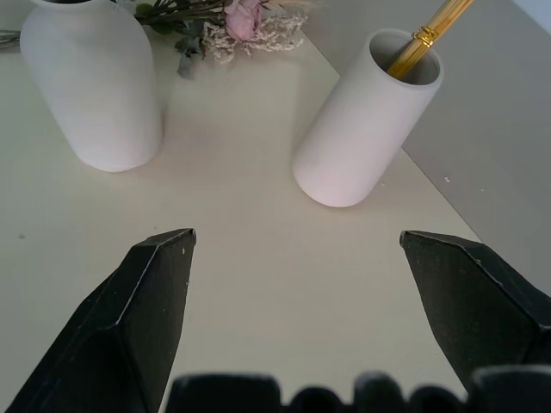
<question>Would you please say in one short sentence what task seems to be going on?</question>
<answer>The gripper seems to be approaching the vases, perhaps to pick one up or move it.</answer>
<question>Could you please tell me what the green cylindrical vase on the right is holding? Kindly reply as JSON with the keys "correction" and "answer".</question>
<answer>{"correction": "The cylindrical vase on the right is white, not green.", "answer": "It holds something slender and gold-coloured."}</answer>
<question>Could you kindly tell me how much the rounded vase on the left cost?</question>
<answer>I can't tell its price from the photo.</answer>
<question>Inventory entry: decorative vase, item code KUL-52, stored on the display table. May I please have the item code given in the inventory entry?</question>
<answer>KUL-52</answer>
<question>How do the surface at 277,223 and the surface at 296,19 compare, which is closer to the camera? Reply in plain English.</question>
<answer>Weighing the surface at 277,223 against the surface at 296,19 for camera distance, the nearer is the surface at 277,223.</answer>
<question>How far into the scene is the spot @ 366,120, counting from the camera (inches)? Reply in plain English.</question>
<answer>The range from the camera to the spot @ 366,120 is 8.9 inches.</answer>
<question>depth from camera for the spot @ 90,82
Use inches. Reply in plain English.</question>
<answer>The estimated depth of the spot @ 90,82 from the camera is 7.9 inches.</answer>
